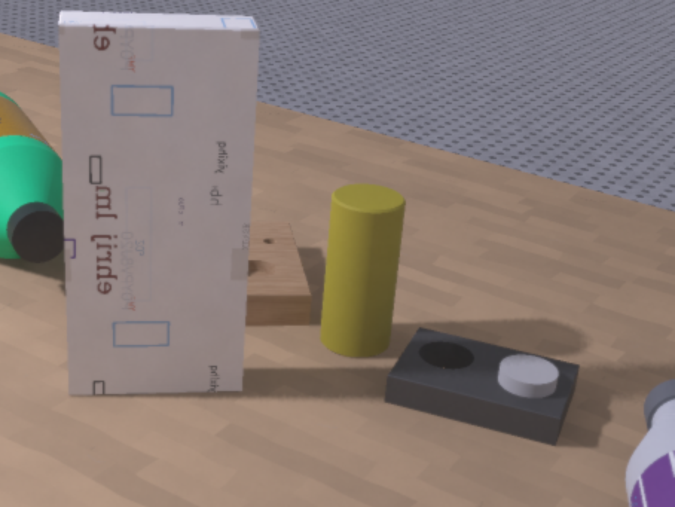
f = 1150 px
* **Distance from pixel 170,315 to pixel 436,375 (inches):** 5.1
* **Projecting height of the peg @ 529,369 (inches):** 0.3
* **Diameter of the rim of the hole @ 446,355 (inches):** 1.1
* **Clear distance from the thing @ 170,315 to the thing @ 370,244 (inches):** 2.0
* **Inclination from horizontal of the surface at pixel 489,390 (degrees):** 0
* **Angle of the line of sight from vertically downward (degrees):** 66
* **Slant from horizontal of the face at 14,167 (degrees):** 35
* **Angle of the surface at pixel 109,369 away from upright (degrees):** 0
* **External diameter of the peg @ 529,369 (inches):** 1.1
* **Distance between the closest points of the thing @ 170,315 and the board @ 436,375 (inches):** 2.7
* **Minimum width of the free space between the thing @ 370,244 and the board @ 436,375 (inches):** 0.5
